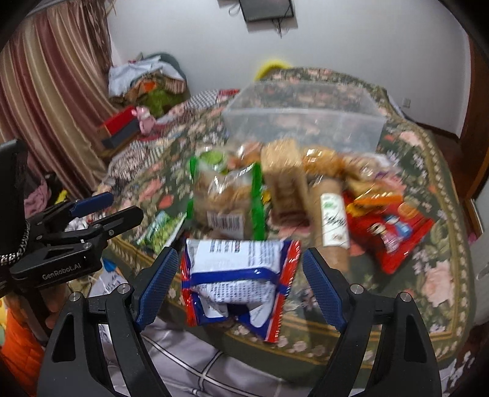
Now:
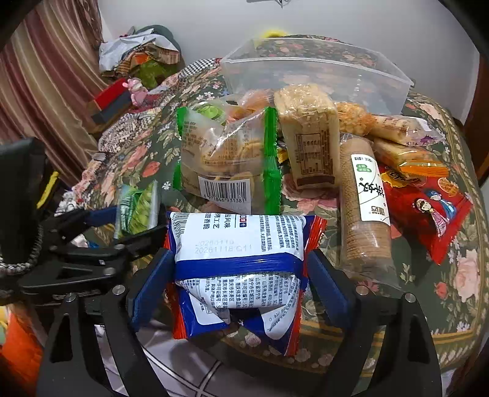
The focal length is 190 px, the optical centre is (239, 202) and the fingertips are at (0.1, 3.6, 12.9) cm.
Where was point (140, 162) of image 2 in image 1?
[155, 194]
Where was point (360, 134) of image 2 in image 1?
[332, 175]
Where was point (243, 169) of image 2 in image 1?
[237, 207]
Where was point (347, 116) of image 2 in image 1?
[320, 162]
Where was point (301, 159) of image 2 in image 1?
[280, 199]
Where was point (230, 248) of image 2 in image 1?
[227, 264]
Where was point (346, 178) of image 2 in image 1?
[315, 213]
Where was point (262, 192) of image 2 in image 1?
[251, 223]
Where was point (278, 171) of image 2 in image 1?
[263, 209]
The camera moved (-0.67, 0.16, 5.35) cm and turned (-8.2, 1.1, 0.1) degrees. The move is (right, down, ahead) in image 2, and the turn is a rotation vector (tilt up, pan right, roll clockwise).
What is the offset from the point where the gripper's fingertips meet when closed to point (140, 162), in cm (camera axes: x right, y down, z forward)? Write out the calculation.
In image 1: (155, 194)
Lens distortion: too large to triangulate
Estimated depth: about 23.9 cm
Right of the camera: about -14.1 cm
Down from the camera: about -5.8 cm
Offset = (right, down, depth) - fingertips = (-14.1, -5.8, 23.9) - (0.1, 3.6, 12.9) = (-14.2, -9.4, 11.0) cm
Between the fingers? no
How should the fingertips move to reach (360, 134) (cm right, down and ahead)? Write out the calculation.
In image 1: (332, 175)
Lens distortion: too large to triangulate
Estimated depth: about 14.1 cm
Right of the camera: about 11.3 cm
Down from the camera: about -6.3 cm
Offset = (right, down, depth) - fingertips = (11.3, -6.3, 14.1) - (0.1, 3.6, 12.9) = (11.2, -9.9, 1.2) cm
Between the fingers? no
